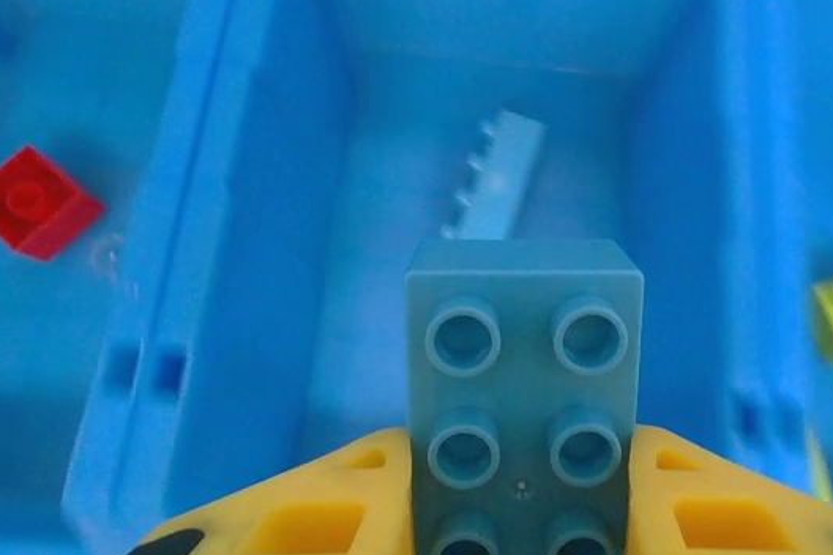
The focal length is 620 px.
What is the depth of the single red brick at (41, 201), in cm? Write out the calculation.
Actual size ≈ 3.4 cm
Edges: (6, 243), (66, 172)
Size in the image = √((66 - 6)² + (243 - 172)²) = 93 px
Depth = focal length · actual size / size in the image = 620 · 3.4 / 93 = 22.7 cm
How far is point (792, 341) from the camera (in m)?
0.160
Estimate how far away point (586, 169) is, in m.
0.283
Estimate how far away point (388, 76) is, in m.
0.287
